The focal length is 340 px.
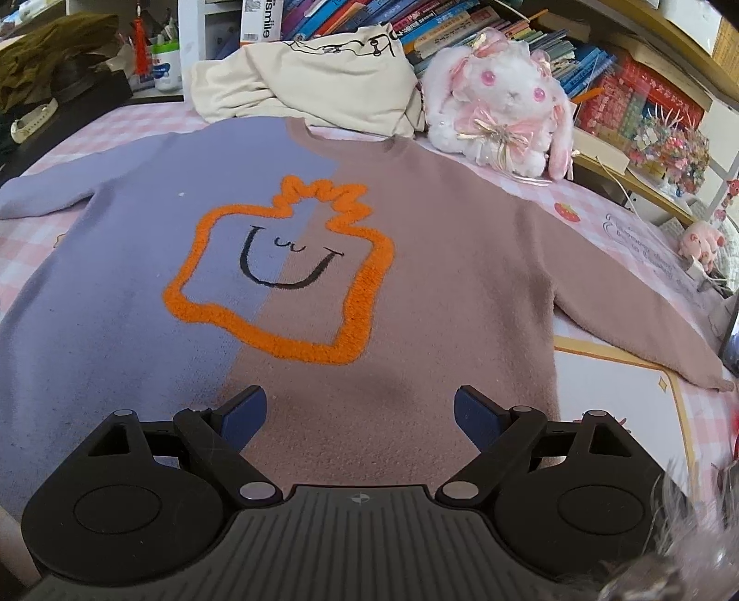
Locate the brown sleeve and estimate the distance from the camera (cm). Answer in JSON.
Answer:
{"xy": [647, 319], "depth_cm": 25.6}

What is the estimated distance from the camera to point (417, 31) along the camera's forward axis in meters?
0.39

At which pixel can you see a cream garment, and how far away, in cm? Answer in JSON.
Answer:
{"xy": [319, 79], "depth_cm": 38.6}

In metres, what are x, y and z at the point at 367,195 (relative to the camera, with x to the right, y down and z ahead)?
(0.009, -0.097, 0.289)

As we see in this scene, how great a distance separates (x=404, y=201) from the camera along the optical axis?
291 millimetres

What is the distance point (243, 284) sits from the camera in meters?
0.21

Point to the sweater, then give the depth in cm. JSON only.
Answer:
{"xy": [324, 259], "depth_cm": 23.0}

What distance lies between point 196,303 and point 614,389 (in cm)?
29.8

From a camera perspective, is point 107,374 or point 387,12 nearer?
point 107,374

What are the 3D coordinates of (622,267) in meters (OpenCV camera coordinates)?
(0.287, -0.044, 0.291)

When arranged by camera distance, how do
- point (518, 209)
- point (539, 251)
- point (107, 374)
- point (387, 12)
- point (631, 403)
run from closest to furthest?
point (107, 374) → point (631, 403) → point (539, 251) → point (518, 209) → point (387, 12)

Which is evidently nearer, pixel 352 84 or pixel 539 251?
pixel 539 251

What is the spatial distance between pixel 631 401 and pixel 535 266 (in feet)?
0.45

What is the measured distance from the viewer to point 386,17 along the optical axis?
0.38m

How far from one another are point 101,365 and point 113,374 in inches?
0.46

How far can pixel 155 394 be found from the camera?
153mm

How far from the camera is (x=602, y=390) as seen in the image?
201mm

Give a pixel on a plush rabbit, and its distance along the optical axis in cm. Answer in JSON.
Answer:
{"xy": [504, 102], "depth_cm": 31.8}

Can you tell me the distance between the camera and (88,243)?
8.52 inches

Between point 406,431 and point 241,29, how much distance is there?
0.56 meters

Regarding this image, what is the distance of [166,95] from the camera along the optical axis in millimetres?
488
